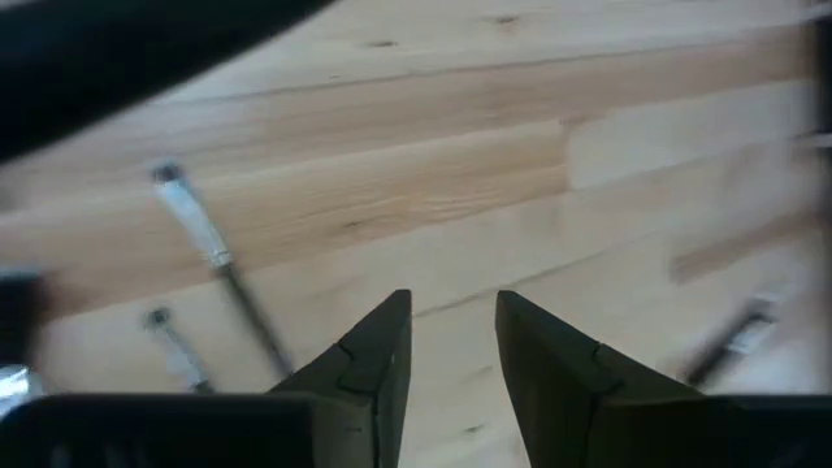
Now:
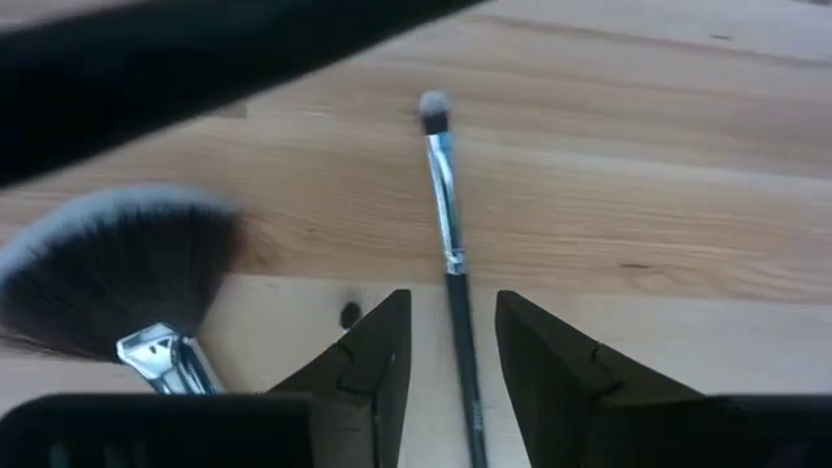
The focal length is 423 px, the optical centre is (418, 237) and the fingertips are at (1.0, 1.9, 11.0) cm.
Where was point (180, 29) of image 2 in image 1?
out of view
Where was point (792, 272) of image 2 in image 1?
[458, 197]
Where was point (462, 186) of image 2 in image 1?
[207, 209]
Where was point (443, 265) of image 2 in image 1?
[212, 265]
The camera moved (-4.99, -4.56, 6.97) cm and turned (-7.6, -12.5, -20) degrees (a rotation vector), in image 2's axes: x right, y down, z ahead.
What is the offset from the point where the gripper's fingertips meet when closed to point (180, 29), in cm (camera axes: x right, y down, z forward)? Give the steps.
Same point in image 1: out of view, so can't triangulate
Depth ~ 10.4 cm
Right of the camera ~ -6.0 cm
Down from the camera ~ -5.2 cm
Offset = (right, down, depth) - fingertips = (-6.0, -5.2, 10.4) - (1.0, 1.9, 11.0) = (-7.0, -7.1, -0.6) cm
Between the fingers? no
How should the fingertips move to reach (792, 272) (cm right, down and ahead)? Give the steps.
Same point in image 1: (458, 197)
Lens distortion: small
Without the rotation = (458, 197) rotated by (7.6, 12.5, 20) degrees = (577, 171)
Parallax in x = 577 - 792 = -215 px
Pixels from centre = 577 - 418 = 159 px
Depth = (focal length * move right - pixels from centre * move ahead) / parallax = (423 * (-4.99) - 159 * 6.97) / (-215) = (-2110.77 - 1108.23) / (-215) = -3219 / (-215) = 15.0 cm
Right of the camera ~ 13.5 cm
Down from the camera ~ 1.2 cm
Offset = (right, down, depth) - fingertips = (13.5, 1.2, 15.0) - (1.0, 1.9, 11.0) = (12.5, -0.7, 4.0) cm
Between the fingers? no
